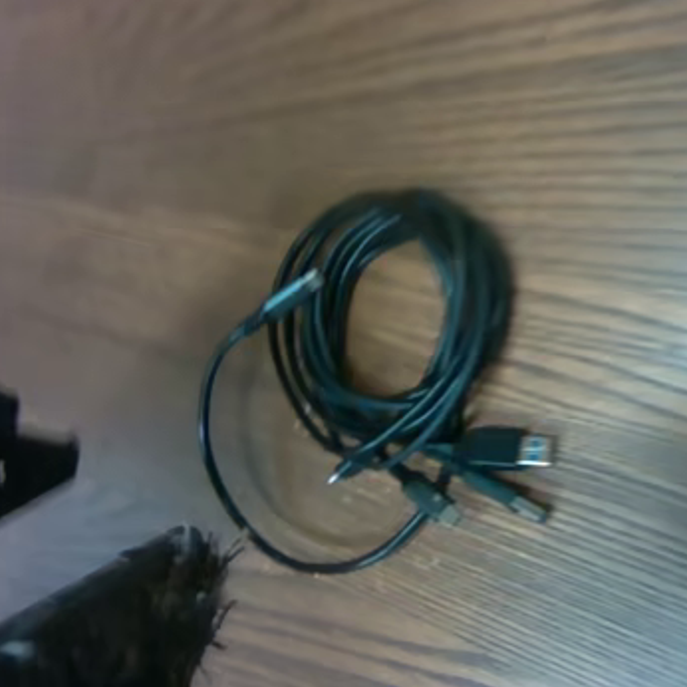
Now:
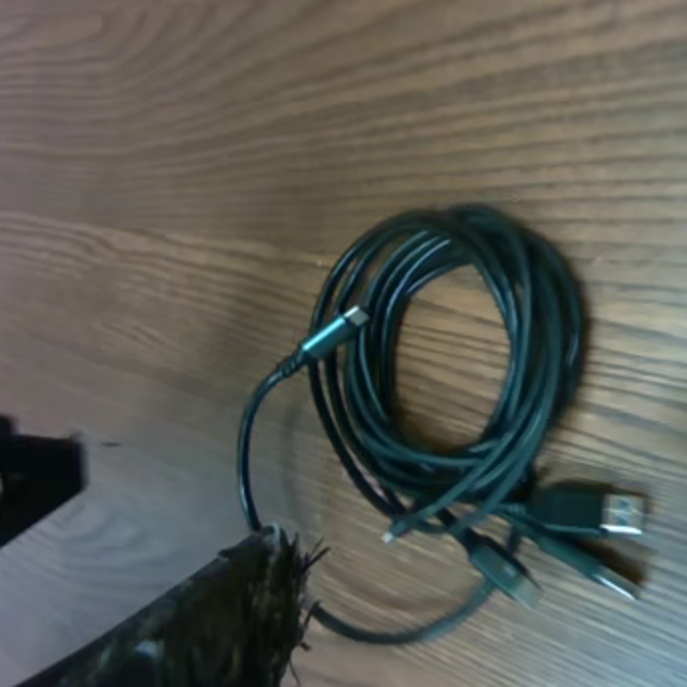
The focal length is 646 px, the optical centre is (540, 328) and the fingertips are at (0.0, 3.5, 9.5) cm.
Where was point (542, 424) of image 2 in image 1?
[467, 375]
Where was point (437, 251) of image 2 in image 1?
[386, 227]
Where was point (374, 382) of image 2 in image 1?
[326, 340]
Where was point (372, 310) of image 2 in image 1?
[327, 278]
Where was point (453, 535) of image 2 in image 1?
[389, 470]
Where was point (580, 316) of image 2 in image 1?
[507, 286]
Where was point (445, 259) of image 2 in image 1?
[393, 234]
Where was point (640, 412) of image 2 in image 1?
[554, 366]
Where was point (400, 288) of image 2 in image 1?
[352, 260]
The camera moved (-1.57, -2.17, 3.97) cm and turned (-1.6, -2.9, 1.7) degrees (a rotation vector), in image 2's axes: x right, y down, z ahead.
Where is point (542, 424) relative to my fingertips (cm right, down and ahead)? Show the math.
In image 1: (467, 375)
Lens distortion: small
Corrected for the turn = (467, 375) rotated by (1.6, 2.9, -1.7) degrees = (501, 358)
Disparity in y = 358 - 424 = -66 px
Pixels from centre = 358 - 328 = 30 px
Depth = (focal length * move down - pixels from centre * move ahead) / disparity = (646 * (-2.17) - 30 * 3.97) / (-66) = (-1401.82 - 119.1) / (-66) = -1520.92 / (-66) = 23.0 cm
Right of the camera = (x - centre x) * depth / focal length = (542 - 540) * 23.0 / 646 = 0.1 cm
Down from the camera = (y - centre y) * depth / focal length = (424 - 328) * 23.0 / 646 = 3.4 cm
From the fingertips = (right, down, depth) - fingertips = (0.1, 3.4, 23.0) - (0.0, 3.5, 9.5) = (0.1, -0.1, 13.5) cm
Between the fingers? no
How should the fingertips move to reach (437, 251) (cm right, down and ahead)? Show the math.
In image 1: (386, 227)
Lens distortion: small
Corrected for the turn = (386, 227) rotated by (1.6, 2.9, -1.7) degrees = (416, 214)
Disparity in y = 214 - 251 = -37 px
Pixels from centre = 214 - 328 = -114 px
Depth = (focal length * move down - pixels from centre * move ahead) / disparity = (646 * (-2.17) - (-114) * 3.97) / (-37) = (-1401.82 - (-452.58)) / (-37) = -949.24 / (-37) = 25.7 cm
Right of the camera = (x - centre x) * depth / focal length = (437 - 540) * 25.7 / 646 = -4.1 cm
Down from the camera = (y - centre y) * depth / focal length = (251 - 328) * 25.7 / 646 = -3.1 cm
From the fingertips = (right, down, depth) - fingertips = (-4.1, -3.1, 25.7) - (0.0, 3.5, 9.5) = (-4.1, -6.6, 16.2) cm
Between the fingers? no
